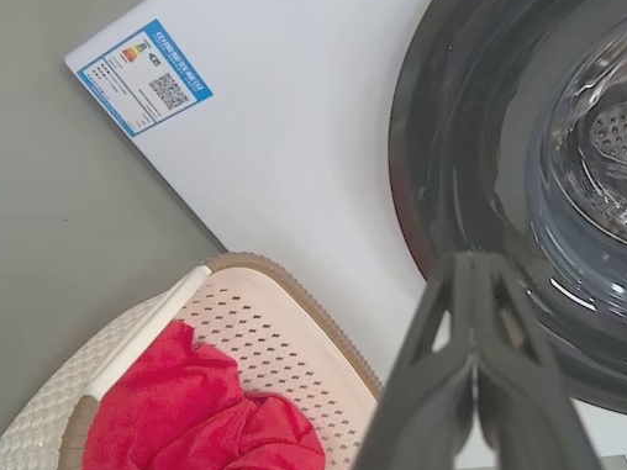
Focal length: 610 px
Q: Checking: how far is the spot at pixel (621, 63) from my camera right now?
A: 36.8cm
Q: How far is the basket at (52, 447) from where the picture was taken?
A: 39.1cm
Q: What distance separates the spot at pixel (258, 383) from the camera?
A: 57.6cm
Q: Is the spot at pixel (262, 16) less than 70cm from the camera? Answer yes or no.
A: yes
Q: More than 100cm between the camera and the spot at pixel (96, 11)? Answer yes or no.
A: no
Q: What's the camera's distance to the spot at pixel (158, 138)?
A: 54.9cm
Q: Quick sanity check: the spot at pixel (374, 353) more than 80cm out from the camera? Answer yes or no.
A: no
